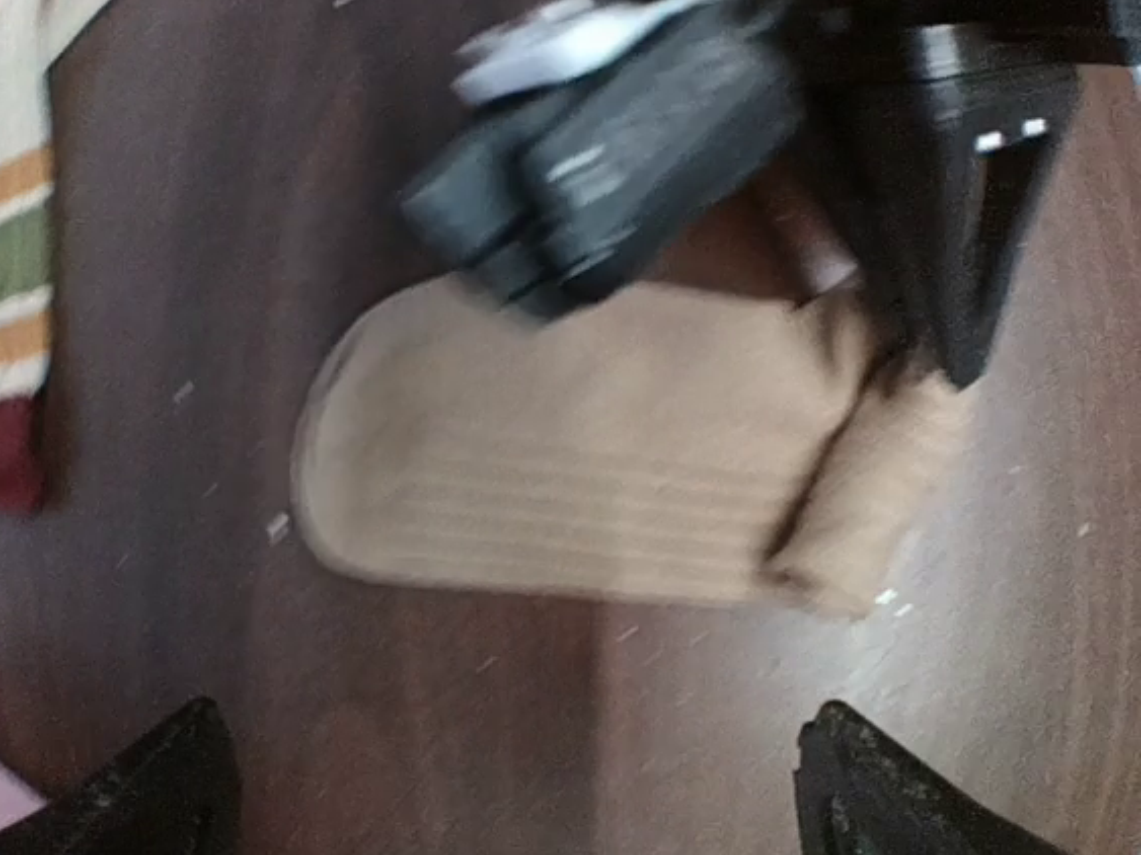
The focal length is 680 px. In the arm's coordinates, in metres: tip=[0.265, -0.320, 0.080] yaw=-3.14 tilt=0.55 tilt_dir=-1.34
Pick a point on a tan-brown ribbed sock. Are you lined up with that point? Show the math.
Tan-brown ribbed sock: pixel (679, 446)
Going straight down, the gripper lands at: (556, 639)
Error right in the picture ≈ 0.030 m
Error up in the picture ≈ 0.049 m
Picture right, in the arm's axes = (cos(yaw), sin(yaw)) = (cos(-3.14), sin(-3.14)) = (-1.000, -0.002)
Picture up, in the arm's axes = (-sin(yaw), cos(yaw)) = (0.002, -1.000)
Move = error right × picture right + error up × picture up = 0.030 × (-1.000, -0.002) + 0.049 × (0.002, -1.000) = (-0.030, -0.049) m
Goal = tip + move = (0.265, -0.320) + (-0.030, -0.049) = (0.235, -0.369) m
Length of the move = √((-0.030)² + (-0.049)²) = 0.057 m
Lined up (within 0.02 m)? 0.057 ≥ 0.02, so no
